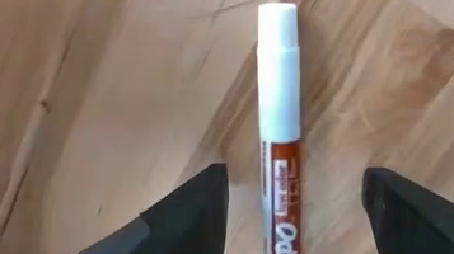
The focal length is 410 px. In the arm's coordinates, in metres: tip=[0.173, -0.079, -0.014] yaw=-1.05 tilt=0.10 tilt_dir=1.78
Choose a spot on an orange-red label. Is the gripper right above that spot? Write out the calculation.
Orange-red label: pixel (286, 213)
Spot straight below the gripper: (308, 188)
Offset right in the image ≈ -0.005 m
Offset up in the image ≈ -0.003 m
Image right, in the arm's axes = (cos(yaw), sin(yaw)) = (cos(-1.05), sin(-1.05)) = (0.498, -0.867)
Image up, in the arm's axes = (-sin(yaw), cos(yaw)) = (0.867, 0.498)
Move = offset right × image right + offset up × image up = -0.005 × (0.498, -0.867) + (-0.003) × (0.867, 0.498) = (-0.005, 0.003) m
New position = tip + move = (0.173, -0.079) + (-0.005, 0.003) = (0.168, -0.076) m
Distance to move = √((-0.005)² + 0.003²) = 0.006 m
Lined up (within 0.02 m)? 0.006 < 0.02, so yes
